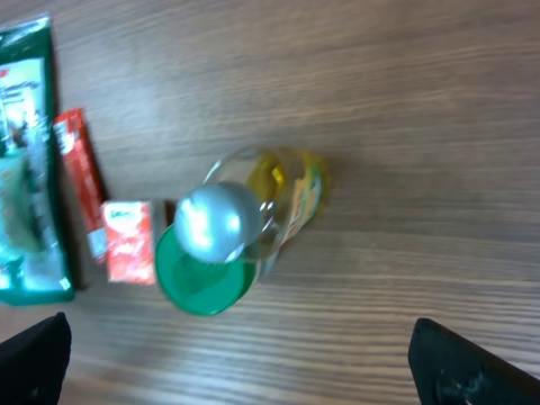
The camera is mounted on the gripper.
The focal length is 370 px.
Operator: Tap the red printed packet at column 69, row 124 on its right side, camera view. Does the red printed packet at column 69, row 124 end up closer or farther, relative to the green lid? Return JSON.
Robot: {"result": "farther"}
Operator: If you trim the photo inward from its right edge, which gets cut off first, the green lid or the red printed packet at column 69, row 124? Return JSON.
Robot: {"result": "the green lid"}
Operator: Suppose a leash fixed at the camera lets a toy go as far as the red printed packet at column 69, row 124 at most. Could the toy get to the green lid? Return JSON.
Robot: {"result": "yes"}
